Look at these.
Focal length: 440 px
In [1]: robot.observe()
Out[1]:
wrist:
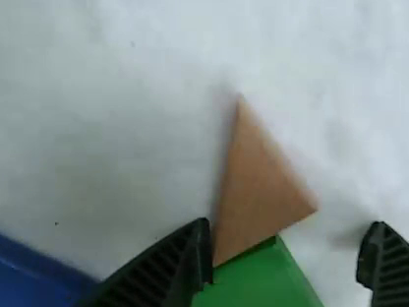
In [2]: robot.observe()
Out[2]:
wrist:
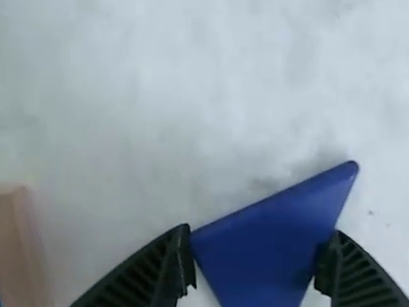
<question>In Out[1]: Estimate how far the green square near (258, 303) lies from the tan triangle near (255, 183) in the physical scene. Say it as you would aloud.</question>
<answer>Four centimetres.</answer>
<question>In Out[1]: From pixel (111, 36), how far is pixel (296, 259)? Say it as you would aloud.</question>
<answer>Eight centimetres.</answer>
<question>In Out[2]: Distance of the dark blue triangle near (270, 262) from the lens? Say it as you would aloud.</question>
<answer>Eleven centimetres.</answer>
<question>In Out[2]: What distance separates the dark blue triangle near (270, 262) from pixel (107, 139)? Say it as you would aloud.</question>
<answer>Five centimetres.</answer>
